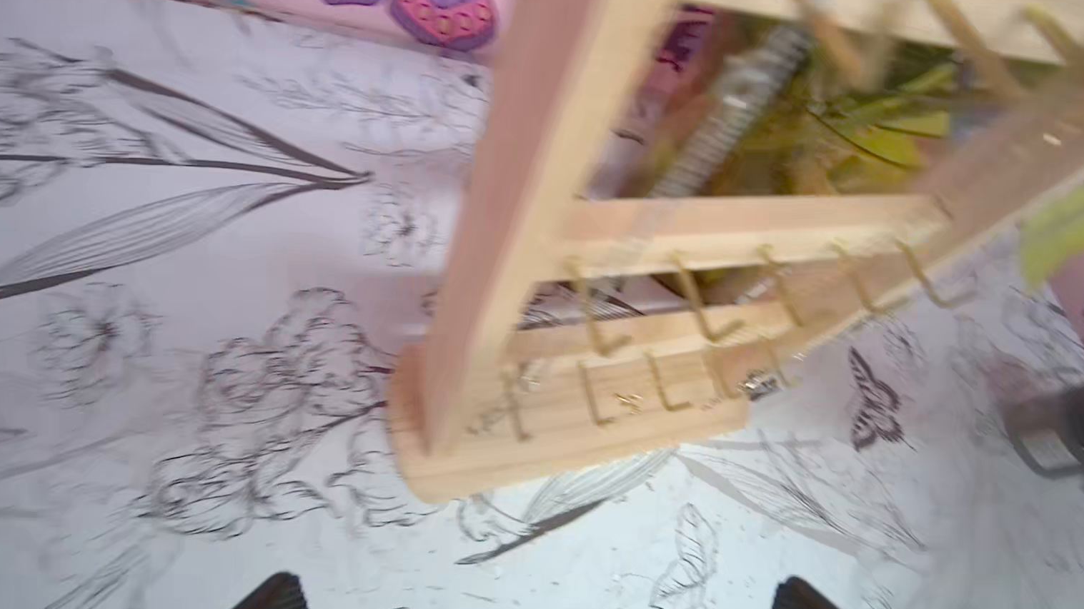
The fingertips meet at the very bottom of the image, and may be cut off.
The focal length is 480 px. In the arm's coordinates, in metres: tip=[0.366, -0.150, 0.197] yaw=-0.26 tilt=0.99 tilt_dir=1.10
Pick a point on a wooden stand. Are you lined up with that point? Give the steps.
Wooden stand: at (832, 240)
Where the gripper would land if lowered vertically: (430, 605)
Gap right in the picture ≈ 0.122 m
Gap up in the picture ≈ 0.117 m
Picture right, in the arm's axes = (cos(yaw), sin(yaw)) = (cos(-0.26), sin(-0.26)) = (0.966, -0.257)
Picture up, in the arm's axes = (-sin(yaw), cos(yaw)) = (0.257, 0.966)
Move = gap right × picture right + gap up × picture up = 0.122 × (0.966, -0.257) + 0.117 × (0.257, 0.966) = (0.148, 0.082) m
New position = tip + move = (0.366, -0.150) + (0.148, 0.082) = (0.514, -0.068) m
Length of the move = √(0.148² + 0.082²) = 0.169 m
Lined up (within 0.02 m)? 0.169 ≥ 0.02, so no
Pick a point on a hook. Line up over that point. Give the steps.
Hook: at (713, 335)
Where the gripper would land if lowered vertically: (430, 605)
Gap right in the picture ≈ 0.127 m
Gap up in the picture ≈ 0.121 m
Picture right, in the arm's axes = (cos(yaw), sin(yaw)) = (cos(-0.26), sin(-0.26)) = (0.966, -0.257)
Picture up, in the arm's axes = (-sin(yaw), cos(yaw)) = (0.257, 0.966)
Move = gap right × picture right + gap up × picture up = 0.127 × (0.966, -0.257) + 0.121 × (0.257, 0.966) = (0.154, 0.084) m
New position = tip + move = (0.366, -0.150) + (0.154, 0.084) = (0.520, -0.066) m
Length of the move = √(0.154² + 0.084²) = 0.175 m
Lined up to begin with (within 0.02 m)? 0.175 ≥ 0.02, so no
